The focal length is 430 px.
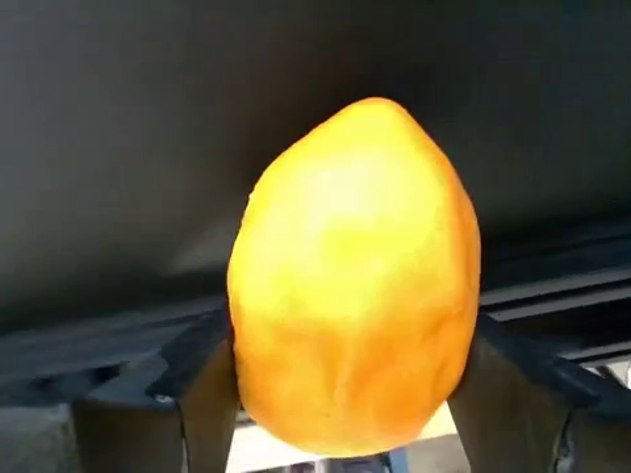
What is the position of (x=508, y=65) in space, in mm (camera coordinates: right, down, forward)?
(44, -40, 100)

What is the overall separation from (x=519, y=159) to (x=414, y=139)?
0.184ft

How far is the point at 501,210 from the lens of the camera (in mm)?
135

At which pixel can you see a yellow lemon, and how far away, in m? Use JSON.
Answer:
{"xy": [354, 276], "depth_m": 0.074}

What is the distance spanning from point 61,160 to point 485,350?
0.331 feet

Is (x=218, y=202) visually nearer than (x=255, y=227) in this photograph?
No

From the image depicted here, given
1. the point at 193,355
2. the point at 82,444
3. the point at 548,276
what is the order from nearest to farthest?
the point at 82,444, the point at 193,355, the point at 548,276

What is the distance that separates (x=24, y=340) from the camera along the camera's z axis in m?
0.131

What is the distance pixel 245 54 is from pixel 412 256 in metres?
0.054

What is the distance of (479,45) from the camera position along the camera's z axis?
96 mm

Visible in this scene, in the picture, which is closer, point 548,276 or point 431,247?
point 431,247

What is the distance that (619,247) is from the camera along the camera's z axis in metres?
0.137

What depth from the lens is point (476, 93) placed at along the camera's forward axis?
10.4 cm

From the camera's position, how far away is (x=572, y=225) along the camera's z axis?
0.473ft

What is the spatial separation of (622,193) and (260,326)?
0.406ft

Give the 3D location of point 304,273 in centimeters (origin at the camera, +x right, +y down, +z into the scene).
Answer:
(-0.2, 0.7, 7.6)

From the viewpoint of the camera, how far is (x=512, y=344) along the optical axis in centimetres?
7.7

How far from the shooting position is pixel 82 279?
0.125m
